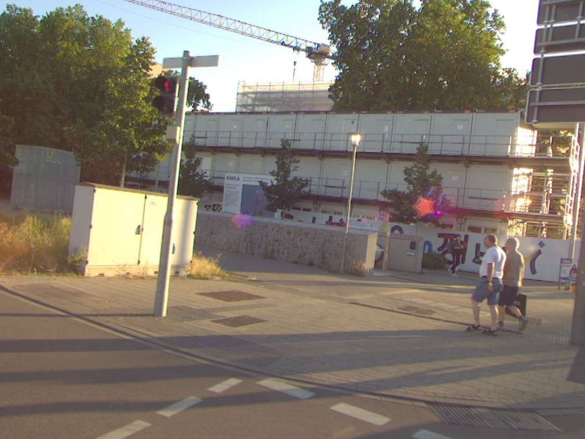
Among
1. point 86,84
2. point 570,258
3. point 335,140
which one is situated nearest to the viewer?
point 570,258

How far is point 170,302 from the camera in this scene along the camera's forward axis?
352 inches

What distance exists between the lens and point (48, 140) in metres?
63.2

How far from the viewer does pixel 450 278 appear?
21479 millimetres

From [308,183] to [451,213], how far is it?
8783 mm

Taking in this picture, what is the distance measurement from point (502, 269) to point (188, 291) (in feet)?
19.6

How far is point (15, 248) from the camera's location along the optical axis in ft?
36.7

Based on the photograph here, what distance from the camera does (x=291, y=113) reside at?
3627cm

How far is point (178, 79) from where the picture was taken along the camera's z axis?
7.45 m

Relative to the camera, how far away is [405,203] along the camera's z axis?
26787mm

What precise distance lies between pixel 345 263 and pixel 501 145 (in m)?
14.7

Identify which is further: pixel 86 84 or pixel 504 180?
pixel 86 84

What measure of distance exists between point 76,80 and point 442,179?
6955 cm

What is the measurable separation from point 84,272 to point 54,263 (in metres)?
1.12

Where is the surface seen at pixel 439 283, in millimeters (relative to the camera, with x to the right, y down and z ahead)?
(5506, 2301, 19111)

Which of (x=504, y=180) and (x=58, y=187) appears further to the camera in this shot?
(x=58, y=187)

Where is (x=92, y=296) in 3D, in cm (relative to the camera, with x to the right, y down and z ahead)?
(-324, 120, 854)

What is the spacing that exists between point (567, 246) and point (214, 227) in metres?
16.7

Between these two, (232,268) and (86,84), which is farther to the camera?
(86,84)

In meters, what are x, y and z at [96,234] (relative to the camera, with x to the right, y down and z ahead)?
(-3.73, 0.29, 10.05)

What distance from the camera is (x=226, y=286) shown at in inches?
474

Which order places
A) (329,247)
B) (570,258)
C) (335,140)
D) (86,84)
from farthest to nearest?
(86,84), (335,140), (570,258), (329,247)

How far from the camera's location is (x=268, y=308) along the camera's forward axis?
31.1ft
